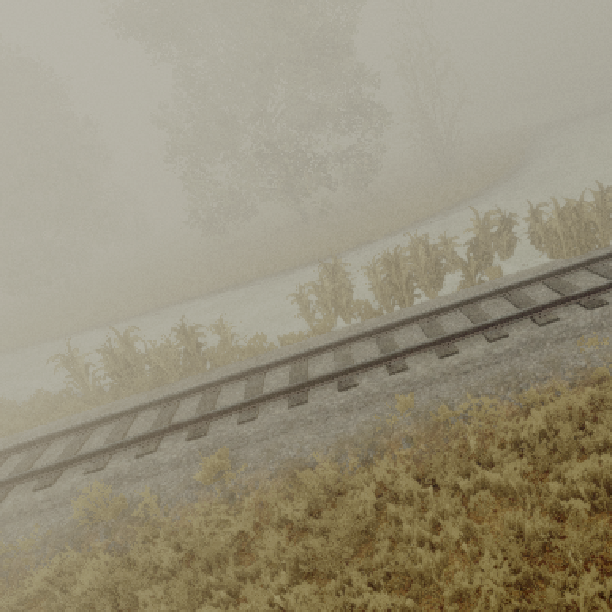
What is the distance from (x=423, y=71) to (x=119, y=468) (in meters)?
27.8

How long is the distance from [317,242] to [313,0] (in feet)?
42.4

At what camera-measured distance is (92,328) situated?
1044 inches

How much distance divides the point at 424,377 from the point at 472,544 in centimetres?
348

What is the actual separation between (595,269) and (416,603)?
8.27m

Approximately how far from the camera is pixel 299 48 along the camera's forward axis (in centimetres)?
2575

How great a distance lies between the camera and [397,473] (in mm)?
7146

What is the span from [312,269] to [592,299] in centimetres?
1492

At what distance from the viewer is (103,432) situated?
37.9 feet

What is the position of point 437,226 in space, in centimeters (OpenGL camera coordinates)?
(614, 359, -2299)

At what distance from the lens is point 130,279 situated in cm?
3321

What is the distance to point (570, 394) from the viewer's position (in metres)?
7.37

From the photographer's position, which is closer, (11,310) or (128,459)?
(128,459)

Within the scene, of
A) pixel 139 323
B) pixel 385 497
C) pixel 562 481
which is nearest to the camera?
pixel 562 481

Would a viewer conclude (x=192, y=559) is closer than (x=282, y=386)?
Yes

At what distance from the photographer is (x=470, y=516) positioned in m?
6.26

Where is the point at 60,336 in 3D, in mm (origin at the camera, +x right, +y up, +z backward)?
(-11842, -1643, -27171)

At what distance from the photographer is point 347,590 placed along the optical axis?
557 centimetres

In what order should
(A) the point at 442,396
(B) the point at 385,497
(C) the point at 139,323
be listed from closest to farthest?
(B) the point at 385,497
(A) the point at 442,396
(C) the point at 139,323

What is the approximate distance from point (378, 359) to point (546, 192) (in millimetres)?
17361

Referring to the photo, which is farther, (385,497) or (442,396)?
(442,396)
